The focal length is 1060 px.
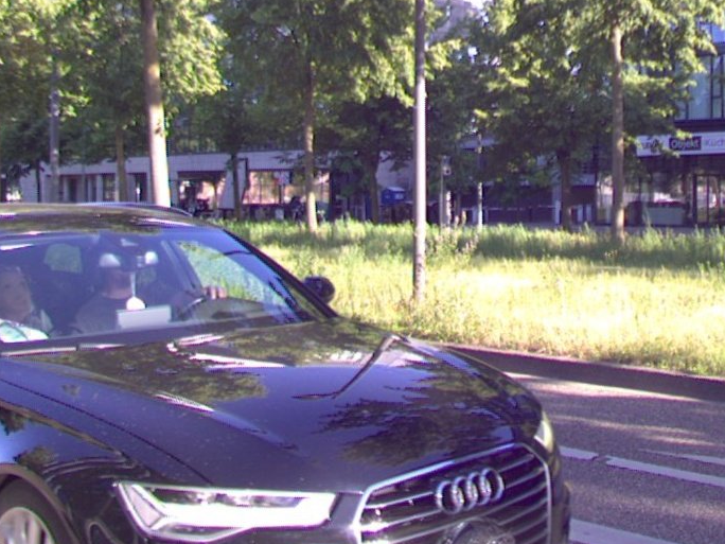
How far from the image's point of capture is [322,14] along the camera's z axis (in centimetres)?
2886

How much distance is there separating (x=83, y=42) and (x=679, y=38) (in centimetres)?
2041

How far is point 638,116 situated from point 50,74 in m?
23.0

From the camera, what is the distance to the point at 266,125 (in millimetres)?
44941

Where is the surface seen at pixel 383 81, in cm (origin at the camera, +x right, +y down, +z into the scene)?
(65, -550, 3097)

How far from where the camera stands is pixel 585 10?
22632 mm

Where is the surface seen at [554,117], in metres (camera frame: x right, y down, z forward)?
(6.85, -5.32, 36.73)

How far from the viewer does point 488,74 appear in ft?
115

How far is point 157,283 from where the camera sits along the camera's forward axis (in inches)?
198

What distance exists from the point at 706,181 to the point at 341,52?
84.6 ft

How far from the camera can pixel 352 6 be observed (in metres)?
27.0

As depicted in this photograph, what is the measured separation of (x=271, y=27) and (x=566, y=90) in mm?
10925

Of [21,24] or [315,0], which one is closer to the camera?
[315,0]

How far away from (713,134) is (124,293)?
45008mm

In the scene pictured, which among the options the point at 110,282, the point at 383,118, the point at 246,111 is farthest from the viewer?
the point at 246,111

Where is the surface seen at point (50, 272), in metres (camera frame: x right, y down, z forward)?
(-1.51, -0.01, 5.41)

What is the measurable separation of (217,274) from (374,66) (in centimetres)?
2423

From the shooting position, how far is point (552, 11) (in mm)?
22380

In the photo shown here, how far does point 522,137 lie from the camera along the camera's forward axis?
37394 mm

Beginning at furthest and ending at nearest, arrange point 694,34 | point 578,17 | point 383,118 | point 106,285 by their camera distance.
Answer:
point 383,118, point 694,34, point 578,17, point 106,285

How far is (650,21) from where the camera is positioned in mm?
22016

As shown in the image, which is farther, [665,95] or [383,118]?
[383,118]

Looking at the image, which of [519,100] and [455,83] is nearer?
[519,100]
